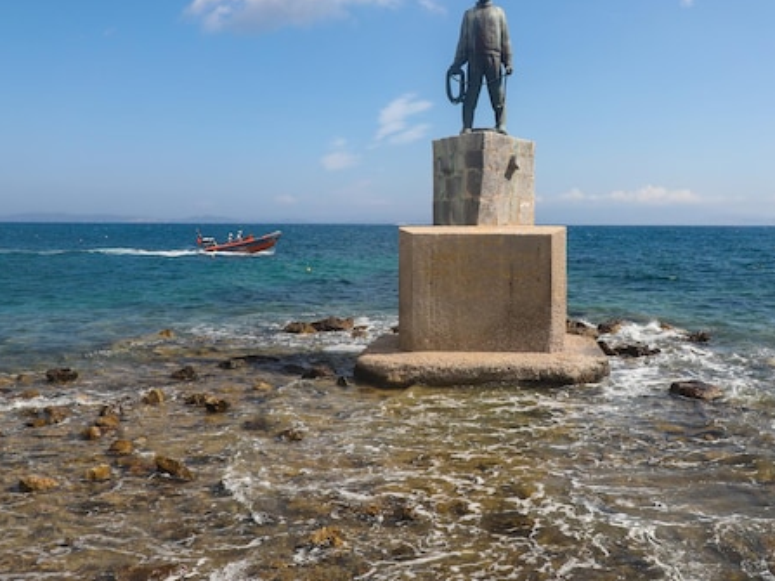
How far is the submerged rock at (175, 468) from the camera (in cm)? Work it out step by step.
Edges: (153, 462), (192, 475)
True size ≈ 33.1 cm
Apparent size = √((192 - 153)² + (475 - 462)²) = 41 px
Focal length ≈ 690 px
Depth = focal length × true size / apparent size = 690 × 33.1 / 41 = 557.0 cm
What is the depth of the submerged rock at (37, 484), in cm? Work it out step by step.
Edges: (17, 483), (58, 483)
True size ≈ 32.1 cm
Apparent size = 58 - 17 = 41 px
Depth = focal length × true size / apparent size = 690 × 32.1 / 41 = 540.2 cm
